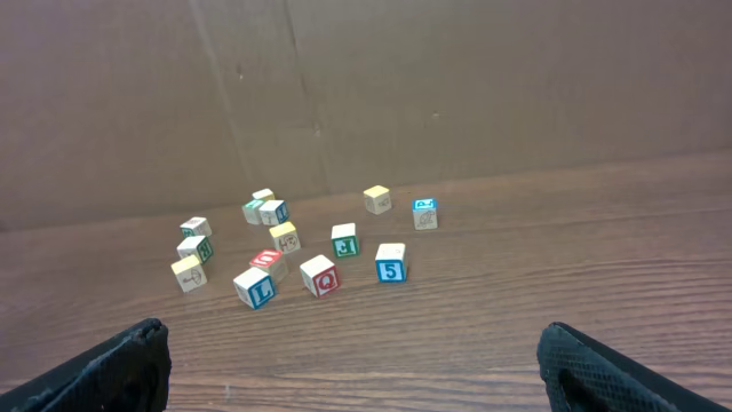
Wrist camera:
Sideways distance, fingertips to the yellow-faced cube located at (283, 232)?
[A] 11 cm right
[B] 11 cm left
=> [B]
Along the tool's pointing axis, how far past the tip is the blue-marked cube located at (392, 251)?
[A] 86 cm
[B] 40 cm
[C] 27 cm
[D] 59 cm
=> [C]
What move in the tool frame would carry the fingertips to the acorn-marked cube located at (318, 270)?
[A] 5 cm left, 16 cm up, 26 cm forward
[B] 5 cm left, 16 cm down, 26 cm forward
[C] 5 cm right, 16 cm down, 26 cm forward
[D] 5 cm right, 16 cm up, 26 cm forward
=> [B]
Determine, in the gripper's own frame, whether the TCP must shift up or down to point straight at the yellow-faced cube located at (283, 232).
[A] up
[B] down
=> [B]
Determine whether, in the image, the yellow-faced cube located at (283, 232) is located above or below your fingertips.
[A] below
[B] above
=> [B]
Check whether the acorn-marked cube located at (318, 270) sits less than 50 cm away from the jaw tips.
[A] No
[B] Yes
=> [B]
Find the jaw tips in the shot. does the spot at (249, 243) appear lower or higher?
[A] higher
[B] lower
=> [A]
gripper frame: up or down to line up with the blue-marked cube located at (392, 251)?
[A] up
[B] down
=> [B]
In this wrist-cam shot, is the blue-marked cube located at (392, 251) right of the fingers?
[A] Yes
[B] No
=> [A]
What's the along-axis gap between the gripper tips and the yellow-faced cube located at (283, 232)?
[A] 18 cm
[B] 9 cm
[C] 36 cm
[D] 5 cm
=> [C]
